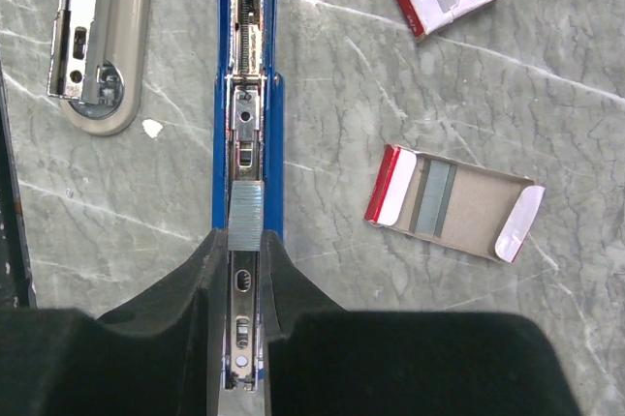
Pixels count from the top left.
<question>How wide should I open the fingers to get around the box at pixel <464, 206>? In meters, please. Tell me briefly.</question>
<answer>The box at pixel <464, 206> is approximately 0.041 metres in width.</answer>
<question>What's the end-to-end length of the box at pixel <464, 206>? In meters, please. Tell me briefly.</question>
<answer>Physically, the box at pixel <464, 206> is about 0.073 metres in length.</answer>
